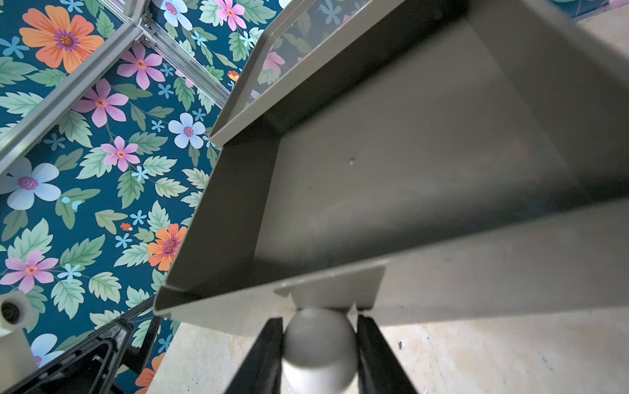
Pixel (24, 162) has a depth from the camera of 451 millimetres.
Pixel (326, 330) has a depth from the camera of 82 millimetres.
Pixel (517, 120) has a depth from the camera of 102 millimetres.
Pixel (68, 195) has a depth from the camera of 493 millimetres.
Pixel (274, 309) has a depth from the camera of 99 millimetres.
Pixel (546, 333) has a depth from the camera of 180 millimetres.
